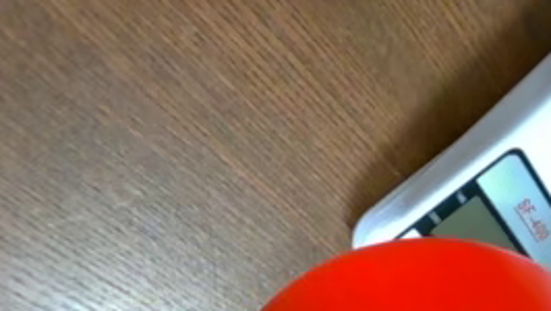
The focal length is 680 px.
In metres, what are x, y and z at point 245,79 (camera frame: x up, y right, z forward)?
(0.022, -0.009, 0.195)

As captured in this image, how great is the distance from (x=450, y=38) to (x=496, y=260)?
139 millimetres

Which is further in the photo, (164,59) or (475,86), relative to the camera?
(475,86)

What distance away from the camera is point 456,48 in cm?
22.0

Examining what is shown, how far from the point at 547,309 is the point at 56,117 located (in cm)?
13.5

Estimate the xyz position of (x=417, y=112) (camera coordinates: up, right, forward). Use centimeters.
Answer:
(1.4, 4.6, 22.4)

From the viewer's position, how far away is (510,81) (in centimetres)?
23.5

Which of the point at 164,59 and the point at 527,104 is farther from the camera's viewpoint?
the point at 527,104

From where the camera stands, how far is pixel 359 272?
3.52 inches

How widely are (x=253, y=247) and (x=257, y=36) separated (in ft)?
0.231

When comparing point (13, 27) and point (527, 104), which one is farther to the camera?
point (527, 104)

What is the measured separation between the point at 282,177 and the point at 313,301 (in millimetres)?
127

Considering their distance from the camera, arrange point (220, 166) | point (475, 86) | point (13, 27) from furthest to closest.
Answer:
point (475, 86) → point (220, 166) → point (13, 27)

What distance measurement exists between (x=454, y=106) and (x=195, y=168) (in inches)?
3.58

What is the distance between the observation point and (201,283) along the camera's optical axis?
0.714 feet

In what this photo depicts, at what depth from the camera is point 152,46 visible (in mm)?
180

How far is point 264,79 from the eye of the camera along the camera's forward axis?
0.198 metres

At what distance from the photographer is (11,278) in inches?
7.53

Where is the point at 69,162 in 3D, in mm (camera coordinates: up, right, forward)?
(-2, -57, 184)

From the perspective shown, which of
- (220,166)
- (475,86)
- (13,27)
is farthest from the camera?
(475,86)

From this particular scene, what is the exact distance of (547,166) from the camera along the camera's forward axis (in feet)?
0.736

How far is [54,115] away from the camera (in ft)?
0.583

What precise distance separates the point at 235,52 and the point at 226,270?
0.073 meters
